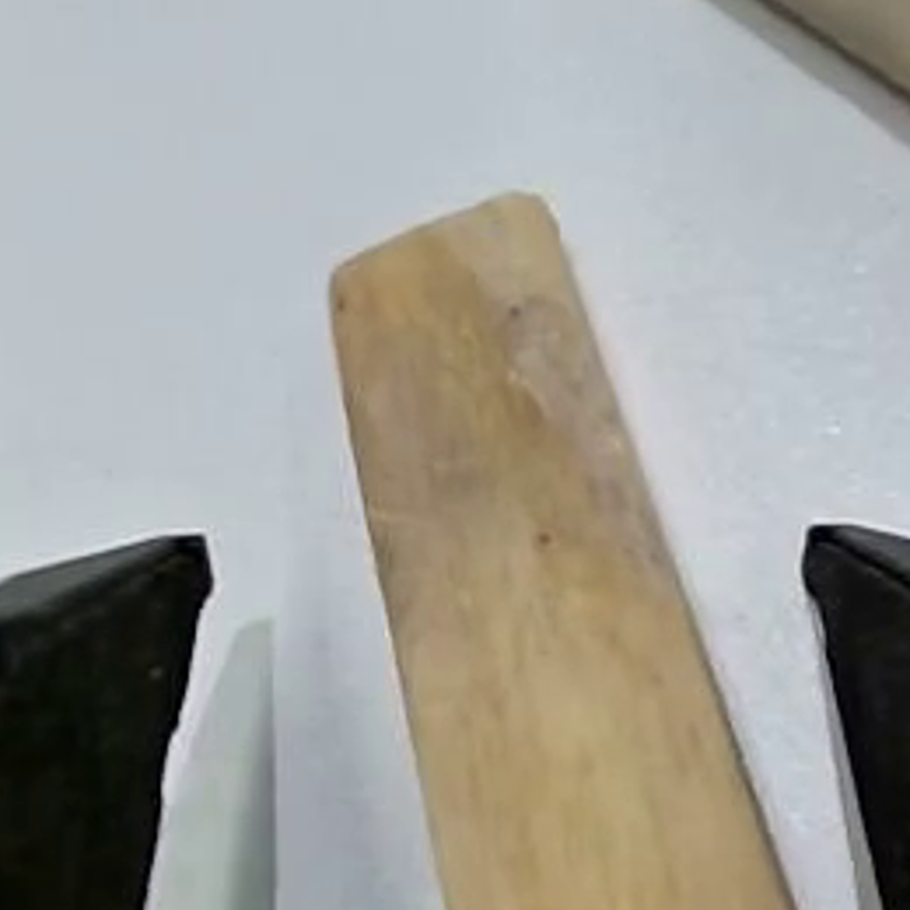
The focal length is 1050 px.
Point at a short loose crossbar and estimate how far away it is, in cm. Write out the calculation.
Position in the image: (554, 810)
Endpoints: (436, 852), (740, 758)
Size in the image = √((740 - 436)² + (852 - 758)²) = 318 px
True size ≈ 2.6 cm
Depth = focal length · true size / size in the image = 1050 · 2.6 / 318 = 8.6 cm
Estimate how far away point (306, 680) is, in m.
0.103
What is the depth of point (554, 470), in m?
0.100
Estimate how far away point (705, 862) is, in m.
0.083
